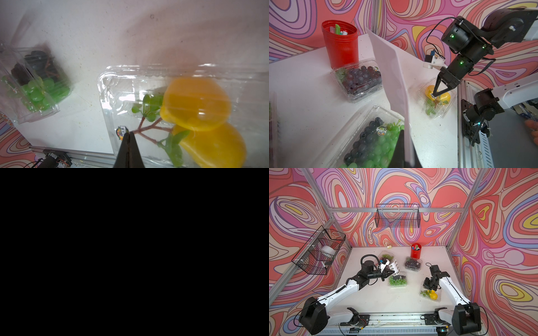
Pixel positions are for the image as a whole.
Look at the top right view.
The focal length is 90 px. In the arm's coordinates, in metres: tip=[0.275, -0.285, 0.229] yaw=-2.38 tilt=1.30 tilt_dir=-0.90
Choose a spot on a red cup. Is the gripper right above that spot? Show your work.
Red cup: at (342, 46)
Spot straight below the gripper: (404, 135)
Offset right in the image: about -0.191 m
Offset up in the image: about 0.278 m
Image right, in the arm's axes = (cos(yaw), sin(yaw)) = (cos(-2.38), sin(-2.38)) = (-0.724, -0.690)
Image up, in the arm's axes = (-sin(yaw), cos(yaw)) = (0.690, -0.724)
Move = offset right * image right + offset up * image up = -0.191 * (-0.724, -0.690) + 0.278 * (0.690, -0.724) = (0.330, -0.069) m
New position = tip + move = (0.275, -0.285) + (0.330, -0.069) = (0.605, -0.354) m
Distance to move = sqrt(0.330^2 + (-0.069)^2) = 0.337 m
Lined up (within 0.02 m)? 0.337 >= 0.02, so no
